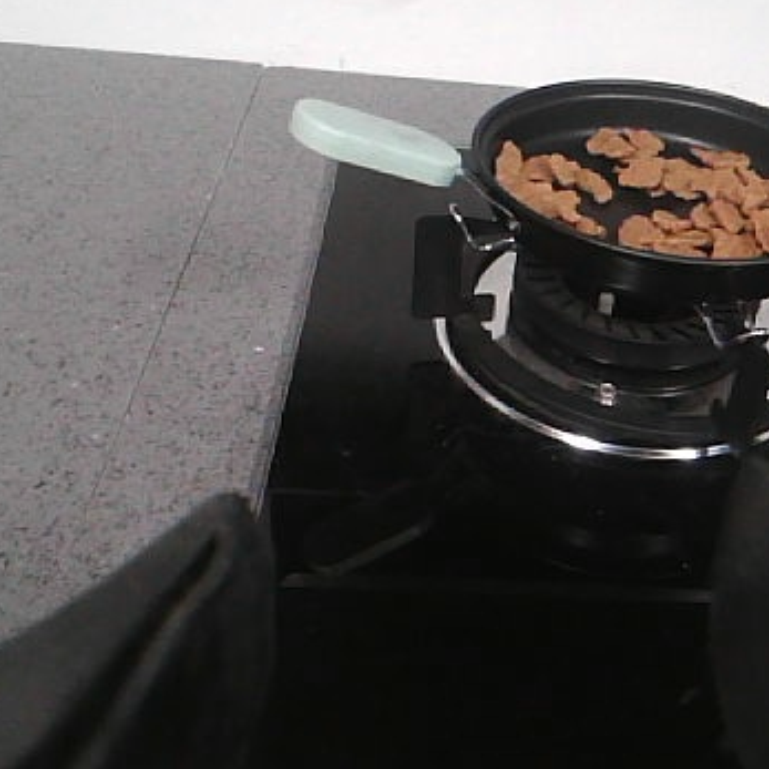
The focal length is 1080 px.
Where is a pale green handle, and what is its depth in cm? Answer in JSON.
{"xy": [362, 138], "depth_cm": 37.7}
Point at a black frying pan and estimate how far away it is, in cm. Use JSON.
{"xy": [552, 116], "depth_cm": 49.6}
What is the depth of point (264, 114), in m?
0.646
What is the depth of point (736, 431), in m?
0.432
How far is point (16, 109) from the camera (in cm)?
61.9
